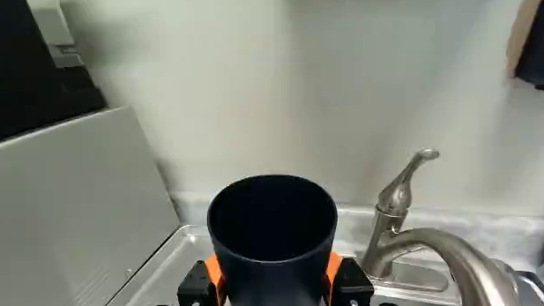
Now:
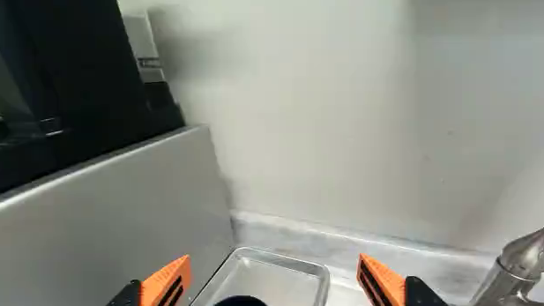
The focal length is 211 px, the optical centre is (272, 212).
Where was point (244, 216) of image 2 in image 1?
[186, 195]
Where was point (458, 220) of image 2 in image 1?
[359, 181]
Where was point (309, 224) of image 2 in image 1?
hidden
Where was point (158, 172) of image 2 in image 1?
[78, 149]
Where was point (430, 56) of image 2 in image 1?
[311, 39]
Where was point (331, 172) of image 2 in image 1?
[254, 147]
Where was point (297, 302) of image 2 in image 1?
hidden
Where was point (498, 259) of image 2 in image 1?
[377, 205]
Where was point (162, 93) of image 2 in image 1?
[80, 76]
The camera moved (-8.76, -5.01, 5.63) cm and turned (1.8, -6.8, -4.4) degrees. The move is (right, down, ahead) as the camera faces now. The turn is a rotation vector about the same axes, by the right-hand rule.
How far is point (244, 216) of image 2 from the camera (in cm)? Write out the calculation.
Same point in image 1: (186, 195)
Lens distortion: small
Without the rotation = (186, 195) rotated by (-1.8, 6.8, 4.4) degrees = (215, 197)
Parallax in x = 215 - 244 = -29 px
Pixels from centre = 215 - 272 = -57 px
Depth = (focal length · move right - pixels from centre · move ahead) / parallax = (211 · (-8.76) - (-57) · 5.63) / (-29) = (-1848.36 - (-320.91)) / (-29) = -1527.45 / (-29) = 52.7 cm
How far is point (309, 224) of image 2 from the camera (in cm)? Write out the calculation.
Same point in image 1: hidden, so can't triangulate
Depth ≈ 48.3 cm
